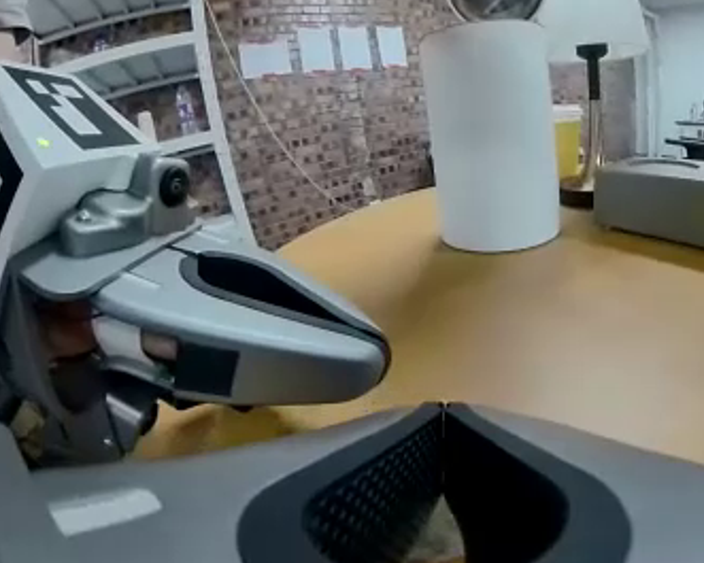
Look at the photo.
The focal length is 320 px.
Q1. Is it more than 1300 millimeters from the camera to the brick wall at (303, 122)?
A1. Yep.

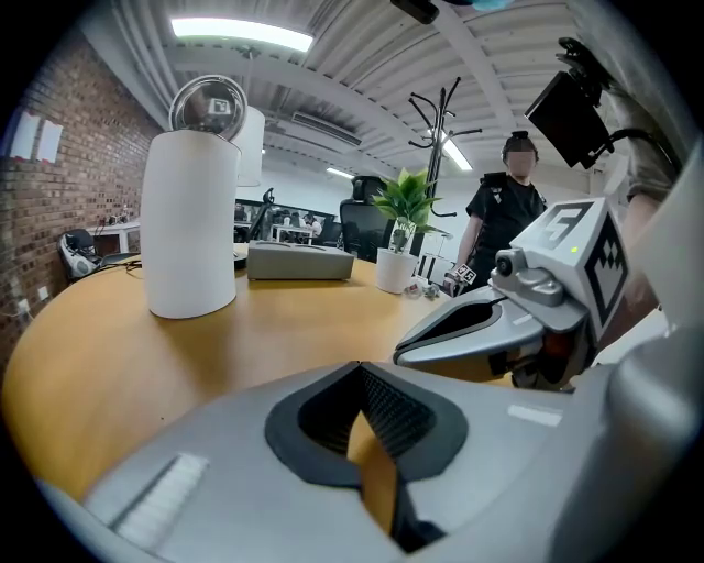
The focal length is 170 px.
Q2. Is it more than 500 millimeters from the camera to the point at (414, 242)?
A2. Yep.

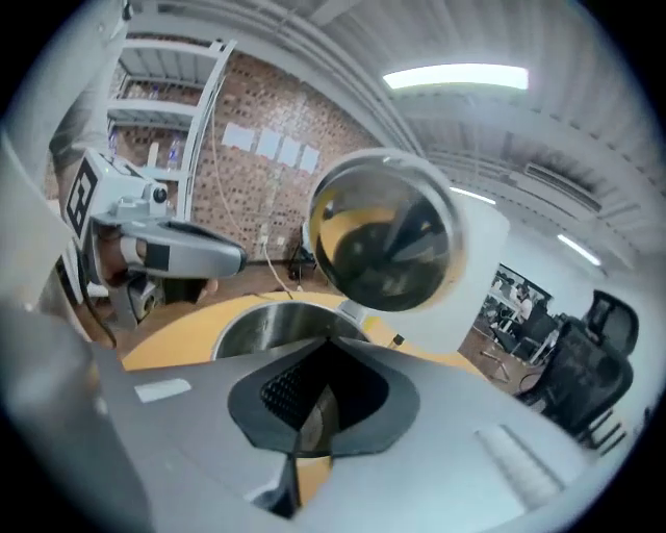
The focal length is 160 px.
Q3. Is it more than 3000 millimeters from the camera to the point at (341, 123)?
A3. Nope.

